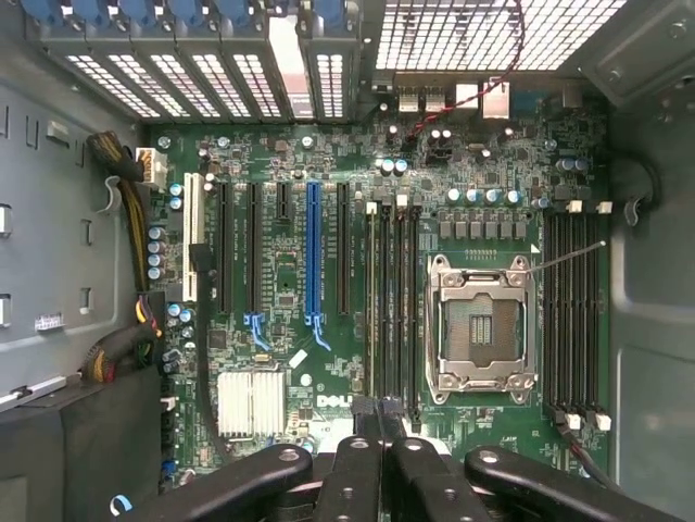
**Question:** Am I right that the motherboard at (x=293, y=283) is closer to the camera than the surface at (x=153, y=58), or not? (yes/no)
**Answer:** No.

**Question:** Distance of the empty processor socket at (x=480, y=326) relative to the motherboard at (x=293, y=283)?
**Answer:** 5.3 in.

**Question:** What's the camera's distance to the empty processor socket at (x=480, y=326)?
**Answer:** 11.7 in.

